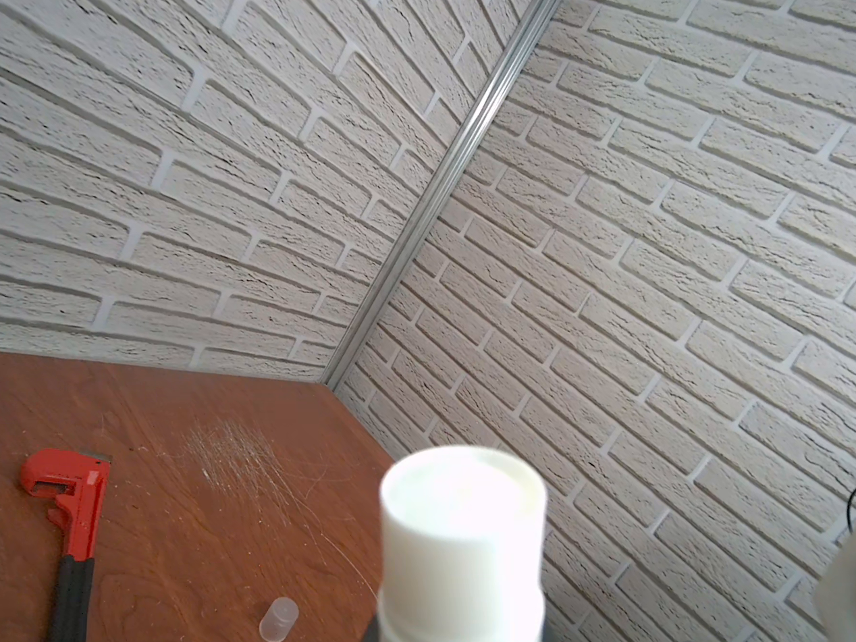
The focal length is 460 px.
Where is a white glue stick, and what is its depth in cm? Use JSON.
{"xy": [464, 498], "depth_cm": 6.4}
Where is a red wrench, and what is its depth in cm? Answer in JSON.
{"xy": [63, 476], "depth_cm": 38.7}
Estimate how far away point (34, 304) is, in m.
0.52
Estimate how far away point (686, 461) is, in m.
0.64
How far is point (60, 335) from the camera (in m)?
0.56
